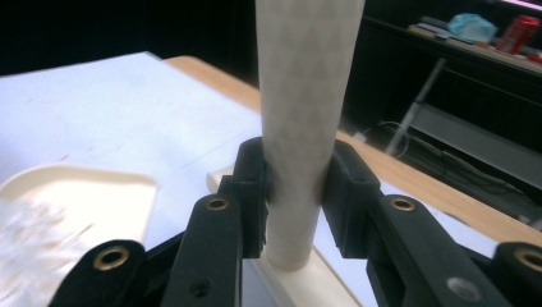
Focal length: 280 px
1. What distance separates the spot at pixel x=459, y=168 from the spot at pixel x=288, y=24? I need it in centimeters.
I'd say 204.5 centimeters.
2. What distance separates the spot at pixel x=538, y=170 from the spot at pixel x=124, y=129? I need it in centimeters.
I'd say 172.1 centimeters.
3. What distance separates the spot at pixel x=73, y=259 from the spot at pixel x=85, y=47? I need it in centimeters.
I'd say 108.2 centimeters.
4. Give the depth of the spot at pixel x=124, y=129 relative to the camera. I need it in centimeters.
I'd estimate 31.7 centimeters.
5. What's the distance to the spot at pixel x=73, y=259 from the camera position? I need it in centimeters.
About 19.4 centimeters.
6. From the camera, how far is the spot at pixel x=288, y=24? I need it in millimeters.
60 millimeters, roughly.
